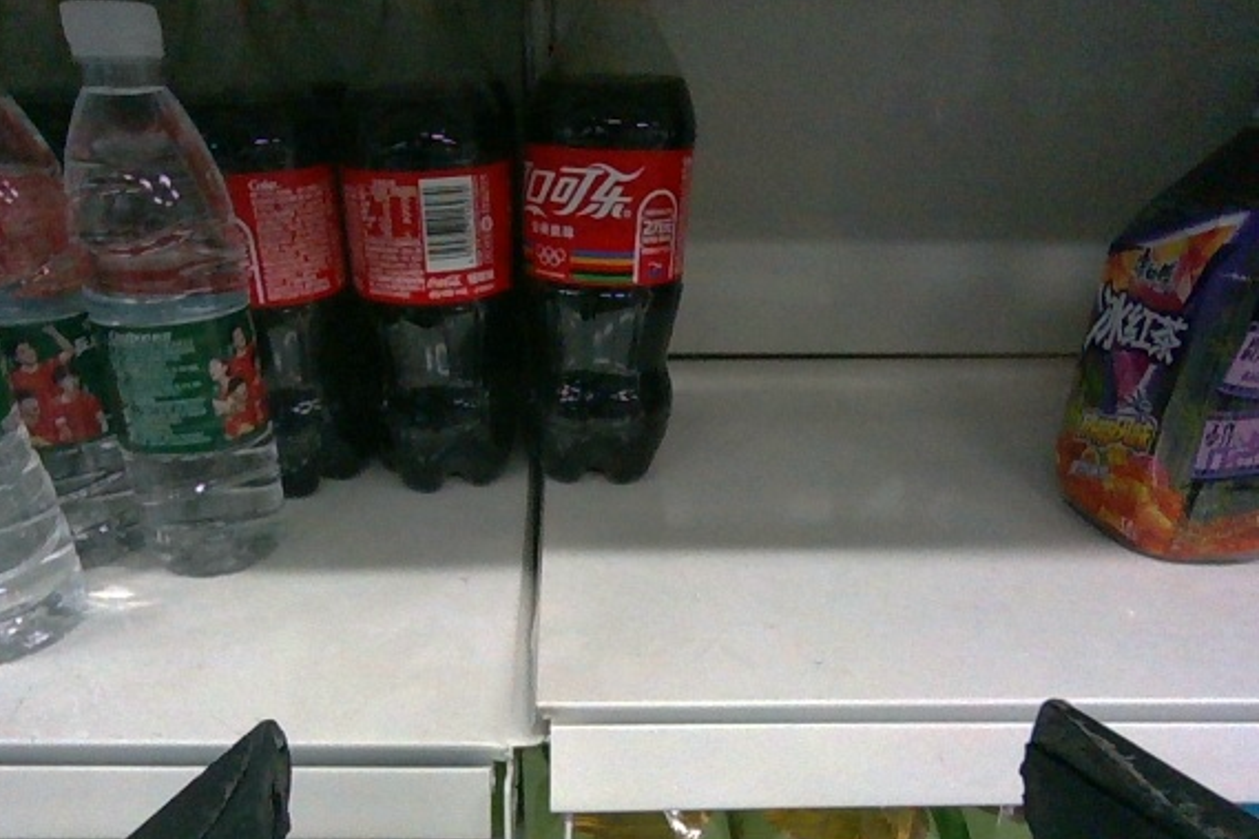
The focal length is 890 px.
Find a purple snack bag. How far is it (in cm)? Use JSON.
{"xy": [1171, 368], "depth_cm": 35.5}
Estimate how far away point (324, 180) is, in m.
0.386
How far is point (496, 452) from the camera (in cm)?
45.1
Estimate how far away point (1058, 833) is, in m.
0.095
